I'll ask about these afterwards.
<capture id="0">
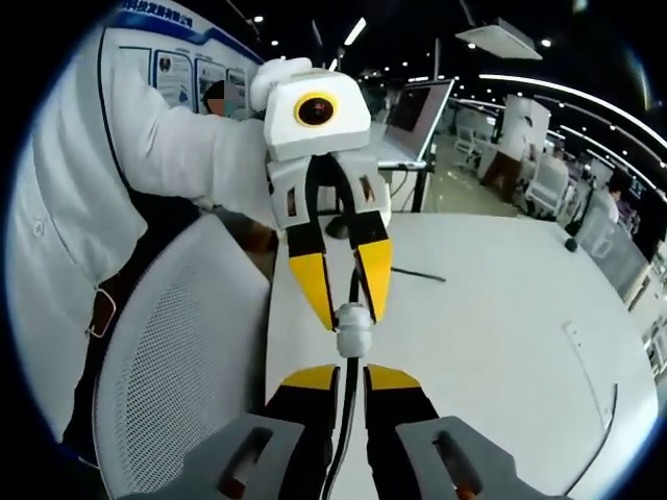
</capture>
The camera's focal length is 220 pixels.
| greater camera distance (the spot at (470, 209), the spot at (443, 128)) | The spot at (443, 128). |
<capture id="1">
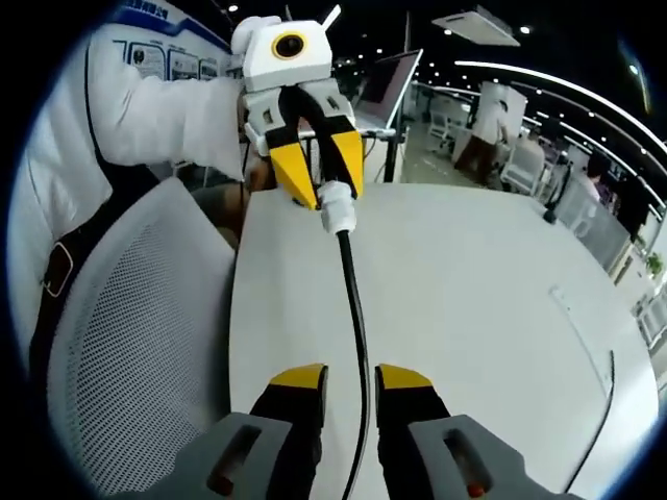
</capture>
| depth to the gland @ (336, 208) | 12.3 centimetres. |
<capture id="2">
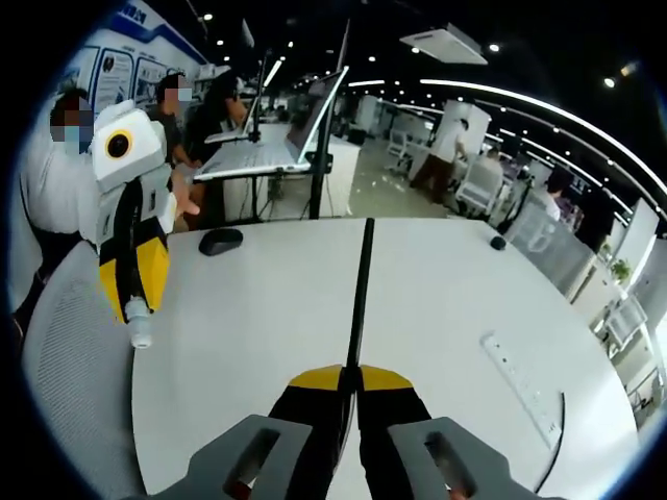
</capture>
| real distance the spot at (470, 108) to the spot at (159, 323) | 511.2 centimetres. |
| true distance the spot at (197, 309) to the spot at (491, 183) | 287.3 centimetres. |
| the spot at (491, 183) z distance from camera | 209.7 centimetres. |
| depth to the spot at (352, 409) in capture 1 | 18.1 centimetres. |
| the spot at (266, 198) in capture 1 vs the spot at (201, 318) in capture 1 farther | The spot at (266, 198) in capture 1. |
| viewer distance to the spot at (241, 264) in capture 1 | 31.7 centimetres. |
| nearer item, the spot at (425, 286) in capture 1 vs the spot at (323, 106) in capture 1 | The spot at (323, 106) in capture 1. |
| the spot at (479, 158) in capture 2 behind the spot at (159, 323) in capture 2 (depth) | 190.0 centimetres. |
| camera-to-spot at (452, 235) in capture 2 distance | 66.6 centimetres. |
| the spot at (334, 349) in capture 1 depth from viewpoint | 23.1 centimetres. |
